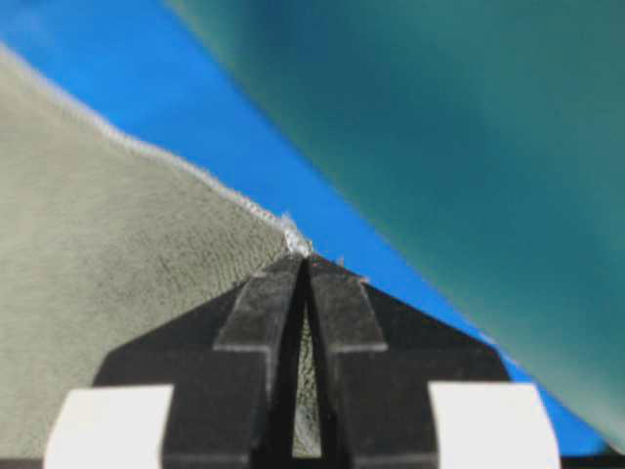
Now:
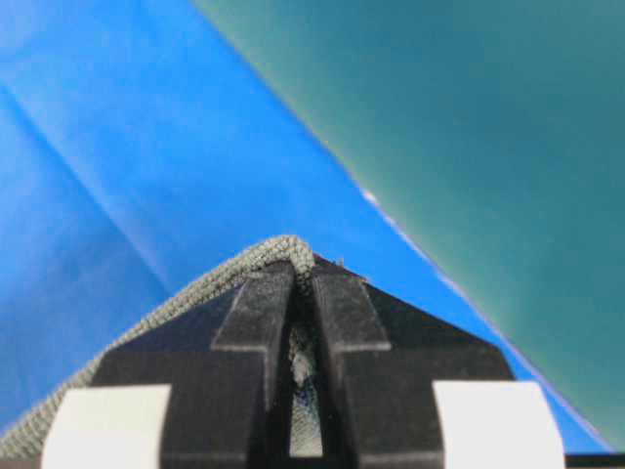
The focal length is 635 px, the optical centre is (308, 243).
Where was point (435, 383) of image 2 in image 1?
on the gripper
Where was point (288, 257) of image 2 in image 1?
moved
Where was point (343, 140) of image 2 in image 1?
[337, 160]
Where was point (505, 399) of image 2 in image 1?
on the gripper
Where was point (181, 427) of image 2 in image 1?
on the gripper
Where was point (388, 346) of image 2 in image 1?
on the gripper
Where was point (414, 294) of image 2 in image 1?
[381, 250]
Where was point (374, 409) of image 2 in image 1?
on the gripper
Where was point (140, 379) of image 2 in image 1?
on the gripper
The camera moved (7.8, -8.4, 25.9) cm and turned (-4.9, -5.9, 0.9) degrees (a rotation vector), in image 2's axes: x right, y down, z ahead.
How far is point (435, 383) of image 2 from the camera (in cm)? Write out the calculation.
Match in image 1: it moves with the camera, so can't triangulate
Depth by eye ≈ 7.8 cm
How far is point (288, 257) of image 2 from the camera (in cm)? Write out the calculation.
Match in image 1: it moved, so can't triangulate
Depth by eye ≈ 14.1 cm
